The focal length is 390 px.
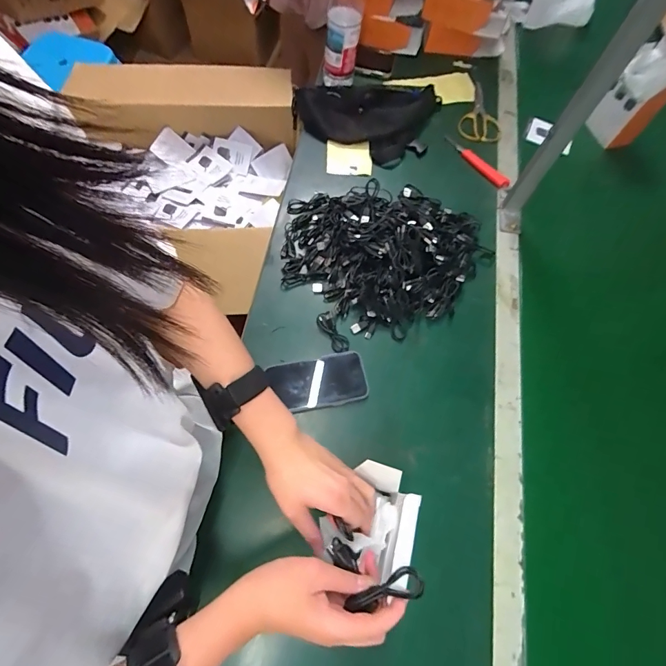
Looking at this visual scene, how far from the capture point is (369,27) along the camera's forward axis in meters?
0.87

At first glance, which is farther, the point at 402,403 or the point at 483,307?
the point at 483,307

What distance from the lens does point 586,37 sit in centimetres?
96.6

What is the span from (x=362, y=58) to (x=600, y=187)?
0.57m

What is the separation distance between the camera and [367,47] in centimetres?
90.8

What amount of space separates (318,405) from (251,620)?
0.927ft

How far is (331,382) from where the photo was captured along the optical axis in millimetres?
561

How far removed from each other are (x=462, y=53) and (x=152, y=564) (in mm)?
1118

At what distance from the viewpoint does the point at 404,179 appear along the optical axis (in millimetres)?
737

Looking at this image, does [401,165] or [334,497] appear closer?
[334,497]

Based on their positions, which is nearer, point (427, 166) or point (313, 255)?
point (313, 255)

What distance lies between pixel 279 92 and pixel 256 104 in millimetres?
60

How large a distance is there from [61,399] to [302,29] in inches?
61.54

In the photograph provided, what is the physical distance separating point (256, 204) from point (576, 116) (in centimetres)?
62.3

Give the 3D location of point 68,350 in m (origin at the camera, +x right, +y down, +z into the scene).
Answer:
(-0.153, 0.010, 0.224)

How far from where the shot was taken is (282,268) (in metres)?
0.64

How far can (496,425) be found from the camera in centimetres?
57.0

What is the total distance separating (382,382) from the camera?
1.917 feet

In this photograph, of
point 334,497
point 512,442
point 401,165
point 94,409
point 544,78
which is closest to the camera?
point 94,409

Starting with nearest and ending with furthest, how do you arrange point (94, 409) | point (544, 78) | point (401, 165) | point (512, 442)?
point (94, 409) → point (512, 442) → point (401, 165) → point (544, 78)

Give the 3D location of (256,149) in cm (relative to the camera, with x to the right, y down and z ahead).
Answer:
(-18.4, -44.2, 93.5)

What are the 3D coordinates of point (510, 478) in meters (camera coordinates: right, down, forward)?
(0.248, 0.203, 0.541)

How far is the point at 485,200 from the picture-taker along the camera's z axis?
750 mm
